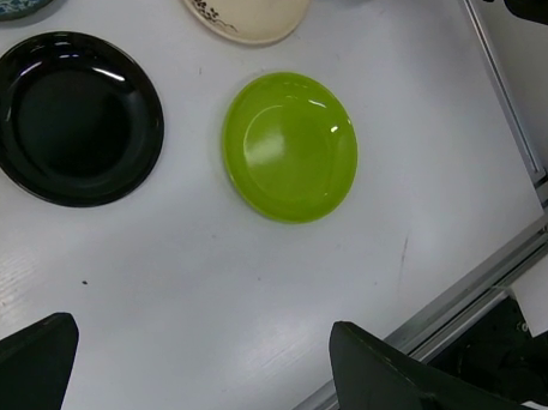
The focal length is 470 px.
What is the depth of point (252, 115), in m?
0.465
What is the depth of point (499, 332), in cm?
57.0
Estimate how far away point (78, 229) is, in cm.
41.7
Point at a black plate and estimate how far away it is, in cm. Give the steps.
Location: (72, 118)
Edge pixels: (34, 194), (110, 43)
Apparent size = √((110 − 34)² + (194 − 43)²) = 169 px
Physical size ≈ 14.9 cm
Depth = focal length × physical size / apparent size = 470 × 14.9 / 169 = 41.4 cm
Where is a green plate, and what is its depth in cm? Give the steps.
Location: (289, 146)
Edge pixels: (290, 72), (290, 222)
Apparent size = 222 − 72 = 150 px
Physical size ≈ 15.1 cm
Depth = focal length × physical size / apparent size = 470 × 15.1 / 150 = 47.3 cm
